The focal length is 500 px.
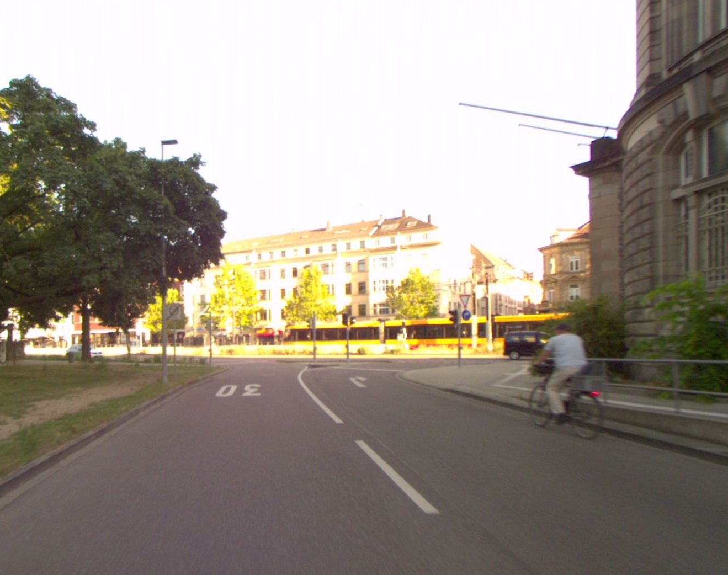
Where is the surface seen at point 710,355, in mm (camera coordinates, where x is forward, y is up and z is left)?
(10792, -1333, -6030)

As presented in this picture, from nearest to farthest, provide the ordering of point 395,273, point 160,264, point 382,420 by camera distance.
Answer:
point 382,420
point 160,264
point 395,273

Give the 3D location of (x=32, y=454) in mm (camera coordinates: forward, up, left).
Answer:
(5557, -2138, 4301)

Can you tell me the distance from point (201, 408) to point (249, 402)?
1.51 metres

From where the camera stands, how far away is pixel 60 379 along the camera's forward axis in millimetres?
17062

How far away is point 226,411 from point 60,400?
4.82 m

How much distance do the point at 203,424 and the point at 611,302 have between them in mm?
10926

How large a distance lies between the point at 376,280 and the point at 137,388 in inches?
2479

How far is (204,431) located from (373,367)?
2009 centimetres

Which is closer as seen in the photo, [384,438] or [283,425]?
[384,438]

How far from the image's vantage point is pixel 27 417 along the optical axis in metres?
9.04

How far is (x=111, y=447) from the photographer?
7082 mm

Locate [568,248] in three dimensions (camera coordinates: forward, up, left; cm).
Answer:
(7215, 443, -2422)

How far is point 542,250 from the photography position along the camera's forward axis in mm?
76825

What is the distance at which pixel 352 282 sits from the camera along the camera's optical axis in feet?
262

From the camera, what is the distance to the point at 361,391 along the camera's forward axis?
1566 centimetres

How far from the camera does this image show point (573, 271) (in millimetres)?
71656

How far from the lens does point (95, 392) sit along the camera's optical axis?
1398 centimetres

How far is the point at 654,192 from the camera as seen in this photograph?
549 inches

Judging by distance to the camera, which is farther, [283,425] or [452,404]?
[452,404]

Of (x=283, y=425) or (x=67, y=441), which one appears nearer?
(x=67, y=441)

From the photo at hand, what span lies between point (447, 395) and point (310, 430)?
728 centimetres

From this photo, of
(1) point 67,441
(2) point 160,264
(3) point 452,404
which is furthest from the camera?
(2) point 160,264
